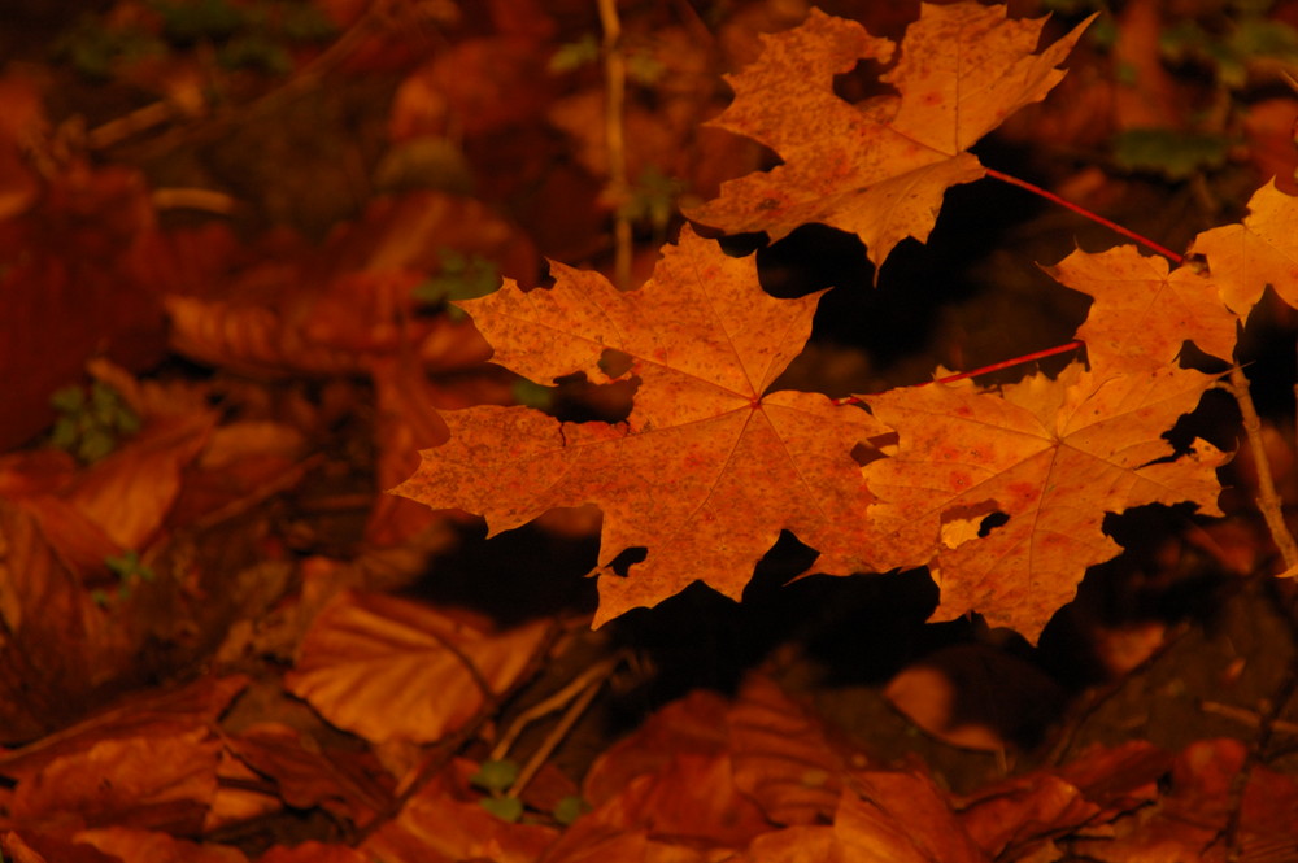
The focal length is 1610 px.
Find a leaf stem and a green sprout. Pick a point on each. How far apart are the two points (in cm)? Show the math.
Leaf stem: pixel (984, 369), depth ≈ 29.5 cm
Green sprout: pixel (91, 421), depth ≈ 43.2 cm
Difference in the image plane ≈ 21.1 cm
Depth difference = 43.2 - 29.5 = 13.7 cm
Straight-line distance = √(difference in the image plane² + depth difference²) = √(21.1² + 13.7²) = 25.2 cm
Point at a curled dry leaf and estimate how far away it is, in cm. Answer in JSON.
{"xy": [404, 666], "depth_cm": 37.0}
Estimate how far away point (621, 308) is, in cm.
29.9
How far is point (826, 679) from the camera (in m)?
0.366
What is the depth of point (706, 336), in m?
0.300
